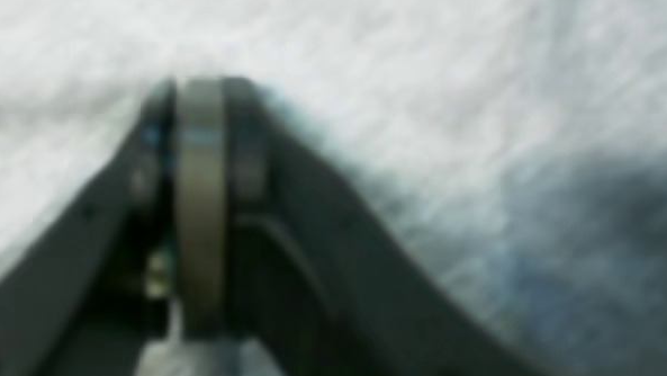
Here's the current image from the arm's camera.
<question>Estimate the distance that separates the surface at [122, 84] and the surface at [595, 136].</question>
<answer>9.8 cm</answer>
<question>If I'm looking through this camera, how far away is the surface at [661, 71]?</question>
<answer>13.5 cm</answer>
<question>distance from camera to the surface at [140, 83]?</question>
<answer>12.9 cm</answer>
